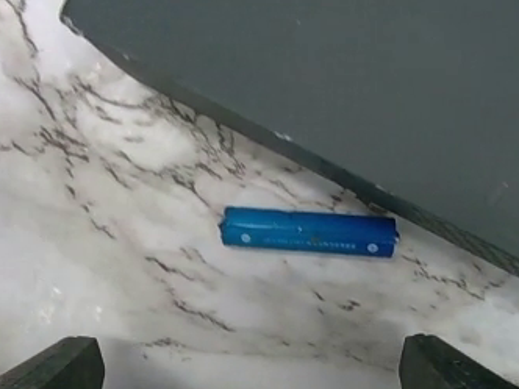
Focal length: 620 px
<question>what is distance of the blue battery at 247,228 to the camera
Options: 251 mm | 150 mm | 418 mm</question>
<answer>150 mm</answer>
